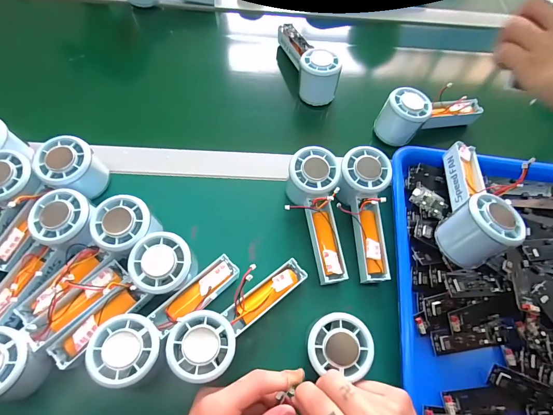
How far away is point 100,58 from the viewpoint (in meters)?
1.009

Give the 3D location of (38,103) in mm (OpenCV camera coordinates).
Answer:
(-774, -339, 1072)

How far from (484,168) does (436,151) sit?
0.070 meters

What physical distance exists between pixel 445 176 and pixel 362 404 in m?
0.279

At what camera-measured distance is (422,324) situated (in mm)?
340

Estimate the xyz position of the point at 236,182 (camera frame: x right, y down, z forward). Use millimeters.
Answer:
(-53, -33, 440)

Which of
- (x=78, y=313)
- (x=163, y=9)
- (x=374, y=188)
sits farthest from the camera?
(x=163, y=9)

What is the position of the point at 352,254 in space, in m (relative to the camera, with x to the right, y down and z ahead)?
(0.089, 0.055, 0.385)

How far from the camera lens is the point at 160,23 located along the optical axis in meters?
0.614

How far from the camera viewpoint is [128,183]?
41.7 cm

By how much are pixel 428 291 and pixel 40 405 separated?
408 mm

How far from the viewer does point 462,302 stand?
0.350 metres

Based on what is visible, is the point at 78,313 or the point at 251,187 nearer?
the point at 78,313

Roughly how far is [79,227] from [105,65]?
0.912 meters

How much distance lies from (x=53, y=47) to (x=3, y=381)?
3.294ft

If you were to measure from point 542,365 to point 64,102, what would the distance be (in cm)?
134.0

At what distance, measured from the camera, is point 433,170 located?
41.9cm

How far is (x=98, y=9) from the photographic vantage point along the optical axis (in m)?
0.891

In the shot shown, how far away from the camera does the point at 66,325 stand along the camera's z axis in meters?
0.307

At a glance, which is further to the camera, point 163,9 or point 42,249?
point 163,9

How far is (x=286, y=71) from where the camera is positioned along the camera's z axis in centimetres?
56.5

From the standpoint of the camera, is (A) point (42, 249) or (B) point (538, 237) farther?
(B) point (538, 237)

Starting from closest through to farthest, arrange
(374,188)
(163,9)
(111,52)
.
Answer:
(374,188) → (163,9) → (111,52)
